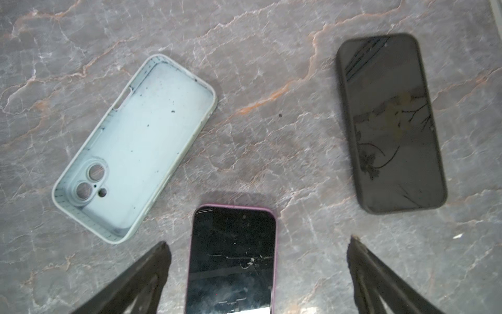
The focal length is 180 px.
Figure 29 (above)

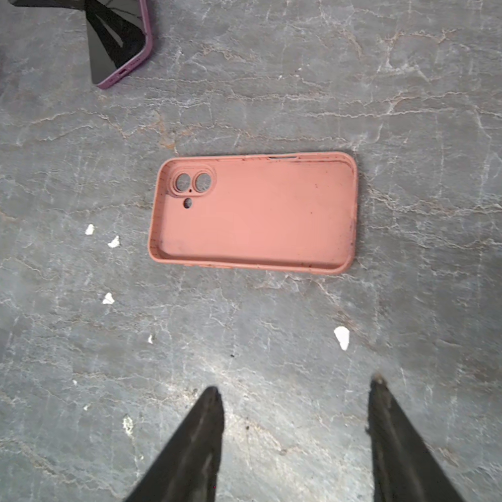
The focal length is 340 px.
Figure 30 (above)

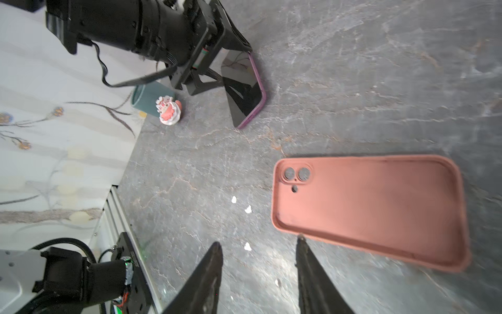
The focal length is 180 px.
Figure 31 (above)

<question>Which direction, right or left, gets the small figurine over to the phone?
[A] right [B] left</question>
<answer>[A]</answer>
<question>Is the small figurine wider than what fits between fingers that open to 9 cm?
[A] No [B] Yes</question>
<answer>[A]</answer>
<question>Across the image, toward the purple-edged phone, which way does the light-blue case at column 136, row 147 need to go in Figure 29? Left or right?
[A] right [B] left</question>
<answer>[A]</answer>
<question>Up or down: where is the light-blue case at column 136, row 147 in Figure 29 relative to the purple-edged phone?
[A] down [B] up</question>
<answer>[B]</answer>
